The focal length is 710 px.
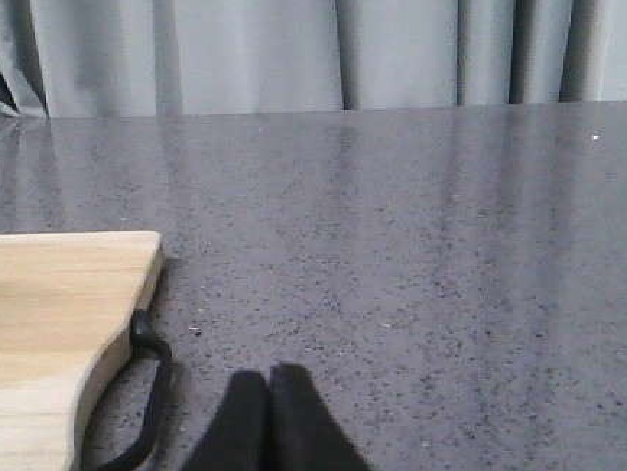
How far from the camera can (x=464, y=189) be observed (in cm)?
47.7

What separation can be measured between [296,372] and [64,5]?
2.063 feet

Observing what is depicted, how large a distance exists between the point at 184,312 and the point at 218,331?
0.025 meters

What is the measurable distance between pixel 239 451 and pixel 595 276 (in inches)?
12.24

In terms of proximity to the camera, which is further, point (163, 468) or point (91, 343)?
point (91, 343)

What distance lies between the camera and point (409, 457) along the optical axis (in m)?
0.241

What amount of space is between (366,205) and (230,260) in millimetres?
113

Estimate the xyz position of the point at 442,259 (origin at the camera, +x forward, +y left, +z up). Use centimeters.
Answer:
(38.0, -6.8, -1.3)

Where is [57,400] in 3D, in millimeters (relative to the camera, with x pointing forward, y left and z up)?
(239, 88, -56)

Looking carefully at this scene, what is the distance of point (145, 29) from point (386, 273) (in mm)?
432

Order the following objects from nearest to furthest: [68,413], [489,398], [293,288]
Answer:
[68,413], [489,398], [293,288]

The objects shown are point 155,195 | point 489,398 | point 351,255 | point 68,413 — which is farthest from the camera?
point 155,195

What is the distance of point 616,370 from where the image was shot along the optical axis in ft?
0.942

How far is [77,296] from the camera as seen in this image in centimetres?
31.0

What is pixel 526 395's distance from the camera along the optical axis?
27.3cm

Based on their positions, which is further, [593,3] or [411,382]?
[593,3]

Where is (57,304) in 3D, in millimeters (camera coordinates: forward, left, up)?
(303, 111, -30)

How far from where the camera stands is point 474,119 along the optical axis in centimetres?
64.6

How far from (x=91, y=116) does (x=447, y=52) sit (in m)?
0.353

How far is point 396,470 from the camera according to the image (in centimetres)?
23.6

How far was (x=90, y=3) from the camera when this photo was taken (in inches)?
26.06

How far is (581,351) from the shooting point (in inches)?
11.78

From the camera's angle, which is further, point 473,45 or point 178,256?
point 473,45
